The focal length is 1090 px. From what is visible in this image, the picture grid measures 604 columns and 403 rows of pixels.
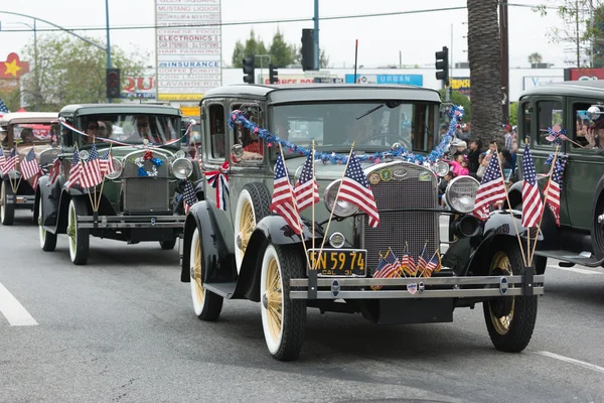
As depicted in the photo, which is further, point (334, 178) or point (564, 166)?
point (564, 166)

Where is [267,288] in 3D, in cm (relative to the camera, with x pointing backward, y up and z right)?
(-809, -65, -26)

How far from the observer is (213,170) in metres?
9.73

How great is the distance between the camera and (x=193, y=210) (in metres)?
9.80

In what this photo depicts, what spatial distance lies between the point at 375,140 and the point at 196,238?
6.92 ft

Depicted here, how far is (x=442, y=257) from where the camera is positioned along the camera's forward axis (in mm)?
8188

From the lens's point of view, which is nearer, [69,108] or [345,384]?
[345,384]

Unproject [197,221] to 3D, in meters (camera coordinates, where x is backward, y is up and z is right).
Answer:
(-9.58, -0.17, -0.92)

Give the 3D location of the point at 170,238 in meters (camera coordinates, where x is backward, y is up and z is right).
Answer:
(-14.46, -0.49, -1.75)

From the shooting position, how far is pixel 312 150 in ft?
25.0

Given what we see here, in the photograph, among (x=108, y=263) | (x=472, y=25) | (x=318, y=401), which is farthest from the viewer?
(x=472, y=25)

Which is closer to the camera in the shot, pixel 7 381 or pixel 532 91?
pixel 7 381

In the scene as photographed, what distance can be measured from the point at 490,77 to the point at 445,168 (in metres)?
13.6

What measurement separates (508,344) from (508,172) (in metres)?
11.7

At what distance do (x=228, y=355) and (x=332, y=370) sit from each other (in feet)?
3.22

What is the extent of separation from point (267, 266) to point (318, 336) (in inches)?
45.7

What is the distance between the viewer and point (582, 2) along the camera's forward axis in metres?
25.5

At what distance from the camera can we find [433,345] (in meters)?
8.41

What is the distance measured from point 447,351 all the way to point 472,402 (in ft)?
5.61

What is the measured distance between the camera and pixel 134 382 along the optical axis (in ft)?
23.2

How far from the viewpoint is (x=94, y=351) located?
8.20 metres

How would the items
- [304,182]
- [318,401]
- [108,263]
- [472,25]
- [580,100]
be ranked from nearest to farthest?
[318,401], [304,182], [580,100], [108,263], [472,25]

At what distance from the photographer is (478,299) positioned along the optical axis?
7.87 metres
